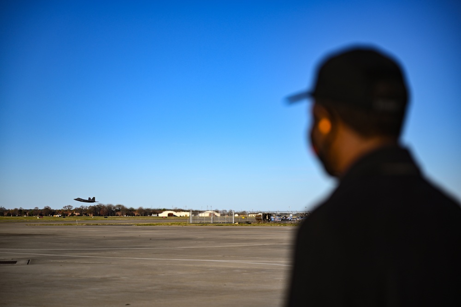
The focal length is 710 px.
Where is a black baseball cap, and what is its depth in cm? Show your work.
Pixel: (359, 81)
Opposite edges: (286, 97), (405, 83)
Size in the image = sqrt((405 - 286)**2 + (97 - 83)**2) = 120 px
Real size ~ 24.0 cm
Distance = focal length * real size / size in the image = 710 * 24.0 / 120 = 142.0 cm
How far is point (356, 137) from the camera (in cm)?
141.9
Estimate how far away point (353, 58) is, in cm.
141.9
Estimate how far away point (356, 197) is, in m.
1.414
